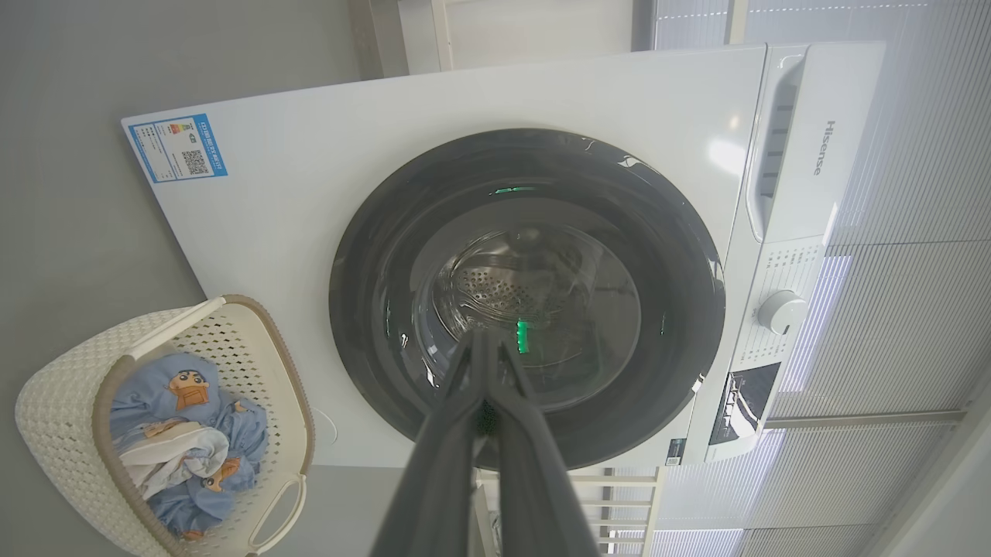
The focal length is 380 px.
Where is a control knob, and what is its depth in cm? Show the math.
Position in the image: (781, 312)
Endpoints: (770, 329), (796, 294)
Size in the image = √((796 − 770)² + (329 − 294)²) = 44 px
True size ≈ 5.3 cm
Depth = focal length × true size ÷ size in the image = 380 × 5.3 ÷ 44 = 45.8 cm
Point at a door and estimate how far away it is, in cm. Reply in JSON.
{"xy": [372, 309], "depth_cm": 48.0}
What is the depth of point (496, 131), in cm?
37.4
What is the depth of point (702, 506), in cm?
225.7
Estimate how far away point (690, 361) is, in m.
0.475
